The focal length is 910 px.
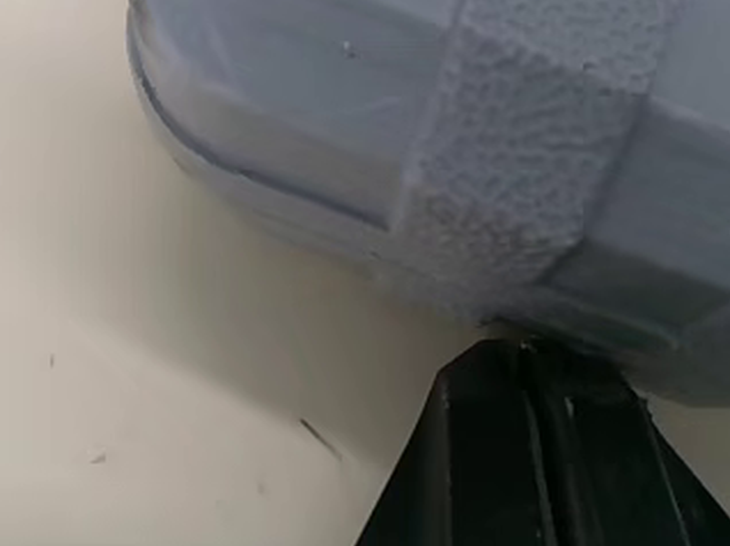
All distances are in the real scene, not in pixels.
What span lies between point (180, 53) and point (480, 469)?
36 millimetres

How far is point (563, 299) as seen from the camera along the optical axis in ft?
0.223

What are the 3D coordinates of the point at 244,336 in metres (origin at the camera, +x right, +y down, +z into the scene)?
(-0.013, 0.007, 0.099)

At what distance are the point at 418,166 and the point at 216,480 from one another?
2.00 inches

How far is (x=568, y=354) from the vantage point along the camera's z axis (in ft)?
0.255

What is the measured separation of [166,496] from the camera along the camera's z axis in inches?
3.80

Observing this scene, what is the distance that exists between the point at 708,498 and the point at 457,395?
0.072ft

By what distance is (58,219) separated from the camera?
98 mm

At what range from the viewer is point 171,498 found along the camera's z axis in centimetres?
9.6

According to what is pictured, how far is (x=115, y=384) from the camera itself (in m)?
0.098

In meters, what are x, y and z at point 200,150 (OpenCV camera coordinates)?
(-0.012, -0.009, 0.069)

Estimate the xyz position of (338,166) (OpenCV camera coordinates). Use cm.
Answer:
(-0.2, -0.7, 6.3)

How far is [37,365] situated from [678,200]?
69mm

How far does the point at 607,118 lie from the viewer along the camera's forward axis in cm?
5.7

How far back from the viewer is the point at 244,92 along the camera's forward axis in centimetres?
6.1

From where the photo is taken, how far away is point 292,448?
0.320ft

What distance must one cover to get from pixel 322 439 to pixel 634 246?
0.049 m

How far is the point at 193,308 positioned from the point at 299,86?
0.043 meters
